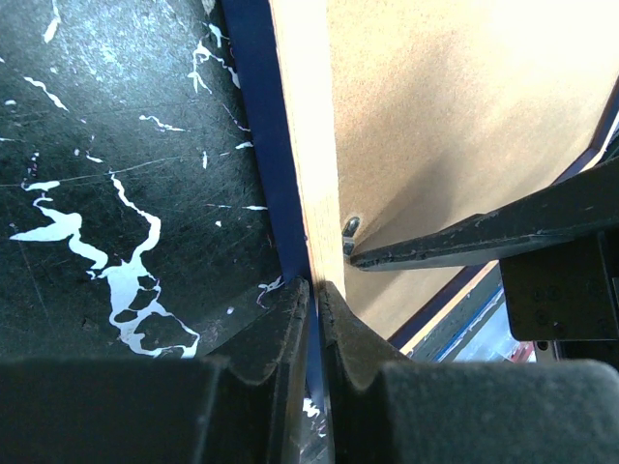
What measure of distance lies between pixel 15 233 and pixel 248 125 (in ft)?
0.20

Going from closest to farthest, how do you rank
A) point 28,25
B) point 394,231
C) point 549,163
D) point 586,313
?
1. point 28,25
2. point 586,313
3. point 394,231
4. point 549,163

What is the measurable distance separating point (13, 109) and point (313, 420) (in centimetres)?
23.7

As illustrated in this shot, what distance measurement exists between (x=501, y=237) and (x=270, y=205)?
81 millimetres

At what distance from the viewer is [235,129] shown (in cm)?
11.3

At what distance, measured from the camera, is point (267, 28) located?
8.9 centimetres

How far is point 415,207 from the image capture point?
188mm

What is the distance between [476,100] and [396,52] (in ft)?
0.22

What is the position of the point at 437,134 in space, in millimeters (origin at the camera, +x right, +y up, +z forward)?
(52, 39, 169)

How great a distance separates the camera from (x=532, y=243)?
0.480 ft

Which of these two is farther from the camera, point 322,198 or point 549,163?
point 549,163

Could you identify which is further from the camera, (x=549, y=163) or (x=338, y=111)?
(x=549, y=163)

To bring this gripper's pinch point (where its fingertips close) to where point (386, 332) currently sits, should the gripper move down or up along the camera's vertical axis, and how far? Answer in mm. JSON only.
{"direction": "down", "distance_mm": 39}

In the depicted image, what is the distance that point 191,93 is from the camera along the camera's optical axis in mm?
100

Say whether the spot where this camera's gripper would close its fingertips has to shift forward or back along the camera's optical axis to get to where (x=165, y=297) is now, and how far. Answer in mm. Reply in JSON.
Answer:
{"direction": "back", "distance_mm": 23}

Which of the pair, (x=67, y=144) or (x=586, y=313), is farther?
(x=586, y=313)

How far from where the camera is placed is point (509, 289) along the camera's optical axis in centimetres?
18.2

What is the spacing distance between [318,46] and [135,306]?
86 millimetres

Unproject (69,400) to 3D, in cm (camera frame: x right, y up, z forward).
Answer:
(-1.8, -1.3, 3.2)

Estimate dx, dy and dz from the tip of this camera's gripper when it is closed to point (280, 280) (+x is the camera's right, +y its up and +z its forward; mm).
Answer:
(-12, 0, 13)

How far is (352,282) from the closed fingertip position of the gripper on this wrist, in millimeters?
38

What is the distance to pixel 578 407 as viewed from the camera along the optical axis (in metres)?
0.03

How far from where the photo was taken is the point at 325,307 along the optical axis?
0.373 feet

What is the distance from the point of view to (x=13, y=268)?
0.302 feet

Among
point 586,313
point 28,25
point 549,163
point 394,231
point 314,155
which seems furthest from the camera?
point 549,163

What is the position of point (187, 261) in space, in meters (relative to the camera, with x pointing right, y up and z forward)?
(-0.036, -0.009, 0.125)

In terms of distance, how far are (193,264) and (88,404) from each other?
3.83 inches
